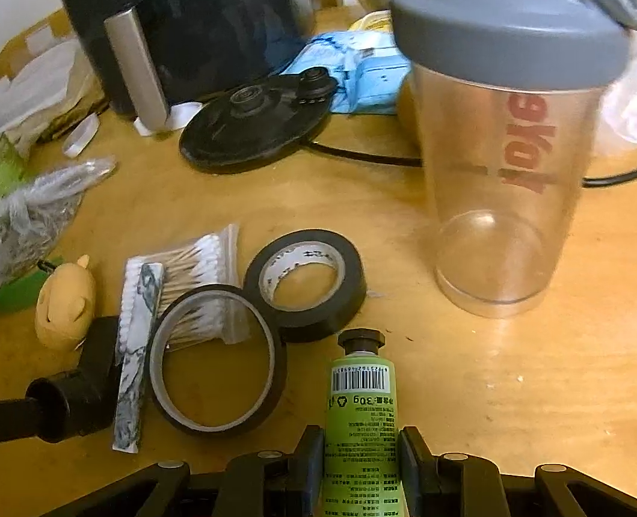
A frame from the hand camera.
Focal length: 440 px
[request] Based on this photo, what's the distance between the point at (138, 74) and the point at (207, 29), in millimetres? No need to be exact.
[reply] 87 millimetres
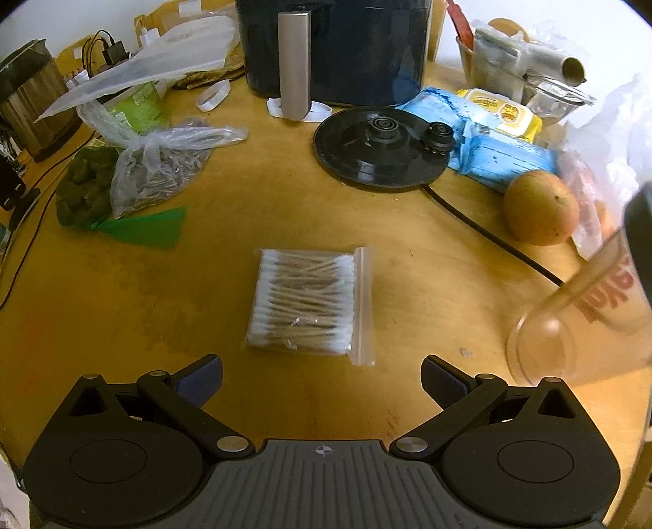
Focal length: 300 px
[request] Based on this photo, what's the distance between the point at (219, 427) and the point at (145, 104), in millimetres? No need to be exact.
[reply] 409 millimetres
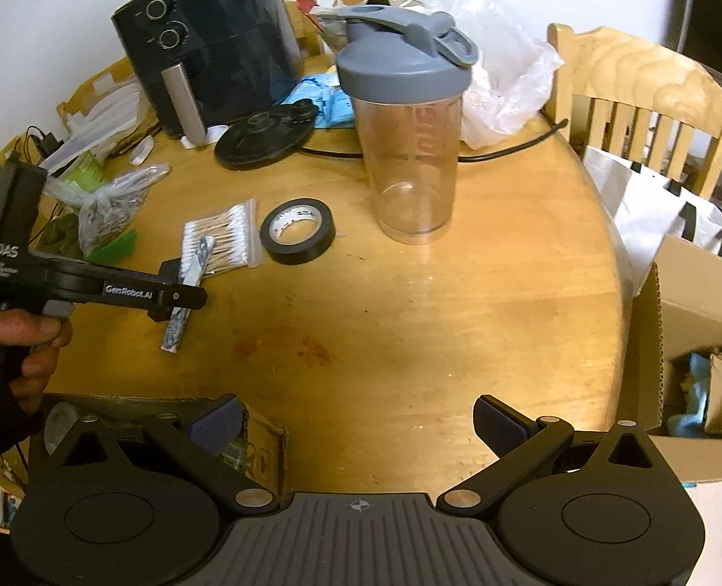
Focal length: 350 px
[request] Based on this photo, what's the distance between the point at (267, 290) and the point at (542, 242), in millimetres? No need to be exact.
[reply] 250 millimetres
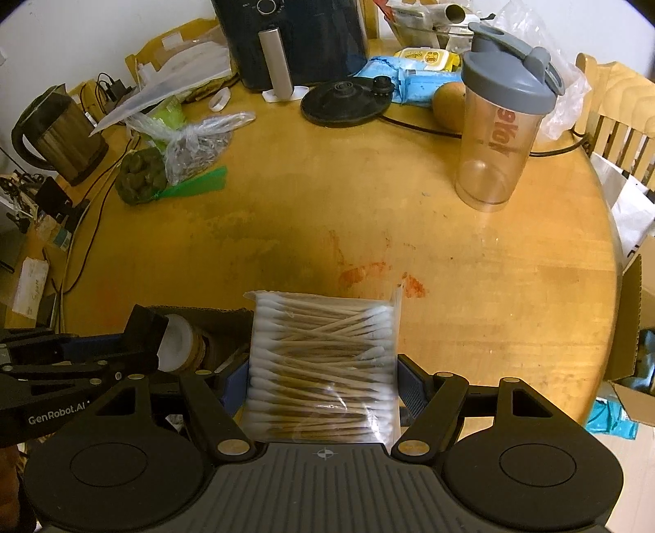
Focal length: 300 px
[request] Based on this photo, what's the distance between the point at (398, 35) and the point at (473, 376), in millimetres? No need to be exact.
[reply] 464 millimetres
